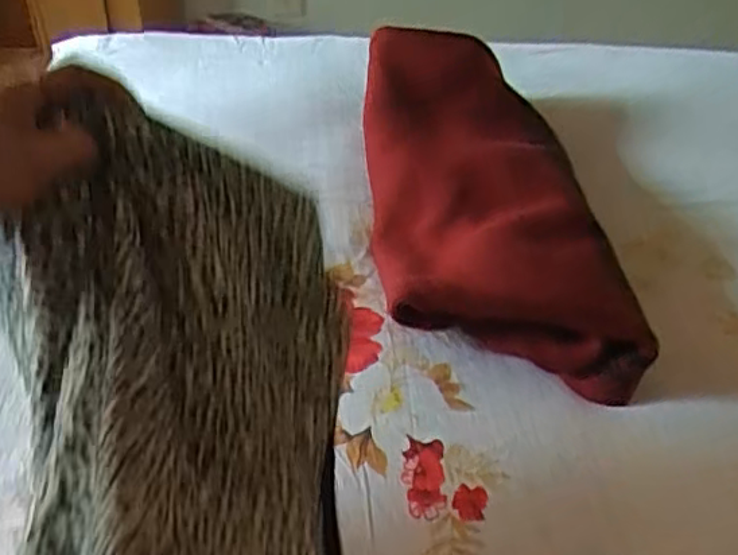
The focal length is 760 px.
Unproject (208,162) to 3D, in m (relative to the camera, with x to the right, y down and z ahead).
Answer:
(-0.091, -0.065, 0.427)

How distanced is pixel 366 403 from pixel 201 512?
273mm

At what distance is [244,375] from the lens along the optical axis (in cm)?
42.3

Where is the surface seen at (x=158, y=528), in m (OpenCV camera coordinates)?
(-0.097, 0.116, 0.350)

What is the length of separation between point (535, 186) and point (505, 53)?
53.4 centimetres

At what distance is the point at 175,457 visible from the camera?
36.6cm

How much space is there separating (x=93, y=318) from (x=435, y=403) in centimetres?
33.5

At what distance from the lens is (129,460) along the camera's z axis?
13.33 inches

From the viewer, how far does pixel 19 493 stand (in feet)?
1.90

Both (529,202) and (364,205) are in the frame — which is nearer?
(529,202)

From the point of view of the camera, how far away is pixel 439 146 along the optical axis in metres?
0.86

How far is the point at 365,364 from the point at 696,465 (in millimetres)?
292

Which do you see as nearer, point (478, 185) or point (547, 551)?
point (547, 551)

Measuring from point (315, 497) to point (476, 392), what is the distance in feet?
0.83

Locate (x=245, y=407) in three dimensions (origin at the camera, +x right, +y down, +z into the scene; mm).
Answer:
(-68, 72, 421)

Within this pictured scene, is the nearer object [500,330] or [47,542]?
[47,542]

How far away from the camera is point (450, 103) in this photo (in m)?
0.92

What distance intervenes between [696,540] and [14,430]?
0.55 meters

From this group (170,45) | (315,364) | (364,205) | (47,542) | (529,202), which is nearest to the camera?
(47,542)

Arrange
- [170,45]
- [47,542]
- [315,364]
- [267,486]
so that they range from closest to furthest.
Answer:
[47,542]
[267,486]
[315,364]
[170,45]

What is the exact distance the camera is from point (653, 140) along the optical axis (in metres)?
1.05

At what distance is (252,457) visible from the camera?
1.370ft

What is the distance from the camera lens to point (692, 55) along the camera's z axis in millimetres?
1301
